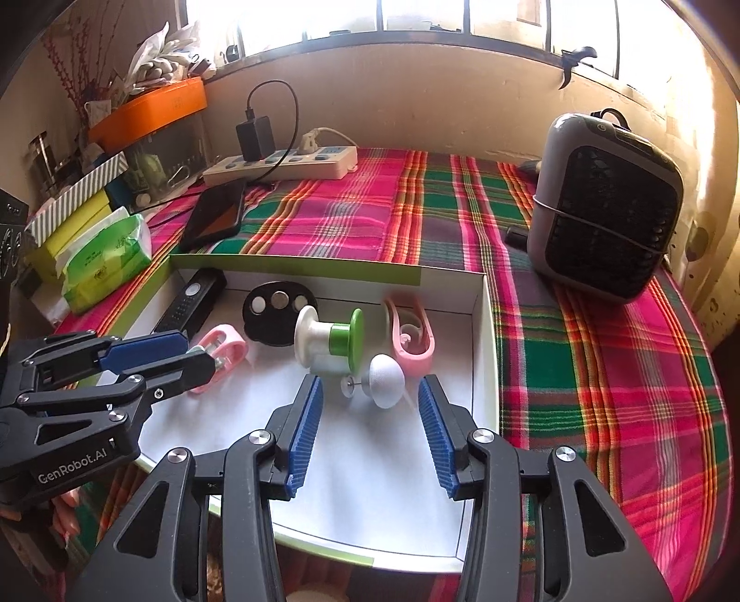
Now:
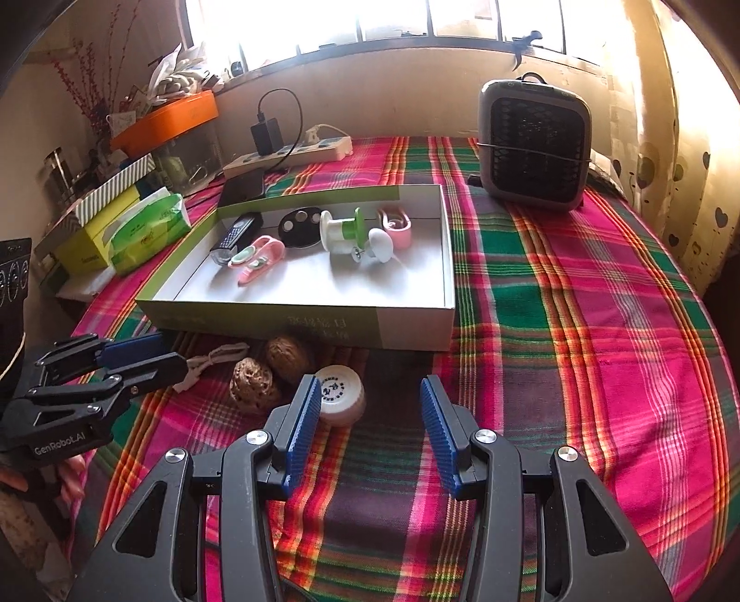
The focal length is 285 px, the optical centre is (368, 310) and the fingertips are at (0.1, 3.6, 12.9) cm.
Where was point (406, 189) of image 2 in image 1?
[431, 274]
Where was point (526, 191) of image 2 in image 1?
[584, 279]
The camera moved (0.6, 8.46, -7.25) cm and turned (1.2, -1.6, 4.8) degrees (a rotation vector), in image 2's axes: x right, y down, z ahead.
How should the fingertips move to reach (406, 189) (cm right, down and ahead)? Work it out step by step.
In image 1: (431, 274)
Lens distortion: too large to triangulate
Depth ≈ 22.8 cm
Right of the camera ≈ 3.3 cm
Down from the camera ≈ -10.4 cm
From the fingertips = (right, down, depth) − fingertips = (3.3, -10.4, 22.8) − (0.1, 3.6, 12.9) = (3.2, -14.0, 9.9) cm
Between the fingers? no
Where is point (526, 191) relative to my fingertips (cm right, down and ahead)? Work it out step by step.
In image 1: (584, 279)
Lens distortion: too large to triangulate
Depth ≈ 23.5 cm
Right of the camera ≈ 15.8 cm
Down from the camera ≈ -11.9 cm
From the fingertips = (right, down, depth) − fingertips = (15.8, -11.9, 23.5) − (0.1, 3.6, 12.9) = (15.7, -15.5, 10.6) cm
Between the fingers? no
